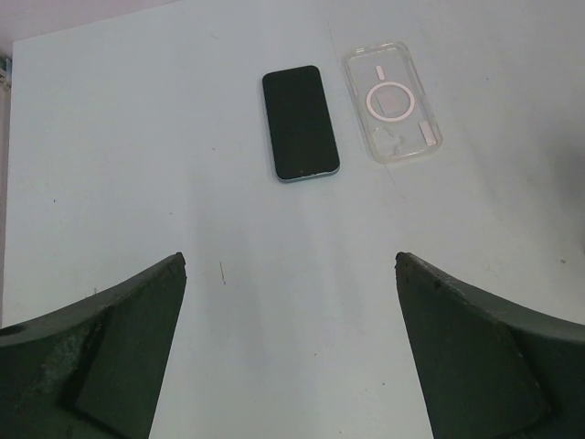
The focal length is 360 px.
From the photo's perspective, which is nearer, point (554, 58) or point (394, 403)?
point (394, 403)

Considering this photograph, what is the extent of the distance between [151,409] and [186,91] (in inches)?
15.97

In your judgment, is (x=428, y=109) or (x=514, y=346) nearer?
(x=514, y=346)

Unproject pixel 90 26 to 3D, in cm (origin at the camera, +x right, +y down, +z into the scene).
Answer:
(-28.4, -27.0, 48.8)

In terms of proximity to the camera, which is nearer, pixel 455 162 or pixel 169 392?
pixel 169 392

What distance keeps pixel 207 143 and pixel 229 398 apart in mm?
274

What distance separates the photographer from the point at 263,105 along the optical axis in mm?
425

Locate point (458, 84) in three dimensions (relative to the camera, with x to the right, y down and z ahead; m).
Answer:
(0.188, -0.159, 0.410)

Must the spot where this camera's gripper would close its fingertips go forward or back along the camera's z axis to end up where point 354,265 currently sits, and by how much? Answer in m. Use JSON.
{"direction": "forward", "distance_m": 0.210}

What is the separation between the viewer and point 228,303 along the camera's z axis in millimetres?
360

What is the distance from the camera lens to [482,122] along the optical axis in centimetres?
39.3

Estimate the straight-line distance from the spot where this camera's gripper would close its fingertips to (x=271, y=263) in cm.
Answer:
22.1

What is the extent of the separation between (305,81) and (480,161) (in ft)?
0.708

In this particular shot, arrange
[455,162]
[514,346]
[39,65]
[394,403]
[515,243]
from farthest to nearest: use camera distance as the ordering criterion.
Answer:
[39,65] → [455,162] → [515,243] → [394,403] → [514,346]

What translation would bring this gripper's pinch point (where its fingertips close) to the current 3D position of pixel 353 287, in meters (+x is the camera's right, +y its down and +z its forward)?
(0.059, 0.047, 0.204)

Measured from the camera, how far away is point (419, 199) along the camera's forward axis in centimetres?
37.4

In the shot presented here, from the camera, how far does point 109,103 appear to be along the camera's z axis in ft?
1.468

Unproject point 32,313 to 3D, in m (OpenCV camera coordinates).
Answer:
(-0.280, 0.096, 0.376)

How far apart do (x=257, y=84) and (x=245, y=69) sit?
2.9 centimetres

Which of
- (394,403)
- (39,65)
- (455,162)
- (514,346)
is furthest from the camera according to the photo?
(39,65)

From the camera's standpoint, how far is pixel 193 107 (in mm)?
434

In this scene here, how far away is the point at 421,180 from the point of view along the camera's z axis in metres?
0.380

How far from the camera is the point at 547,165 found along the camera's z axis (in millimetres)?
372

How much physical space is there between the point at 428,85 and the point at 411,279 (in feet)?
1.150

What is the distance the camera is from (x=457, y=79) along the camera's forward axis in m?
0.412

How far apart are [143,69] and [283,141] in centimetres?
22.0

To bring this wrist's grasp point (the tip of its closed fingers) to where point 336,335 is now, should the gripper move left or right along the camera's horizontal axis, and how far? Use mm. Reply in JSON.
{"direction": "right", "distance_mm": 41}
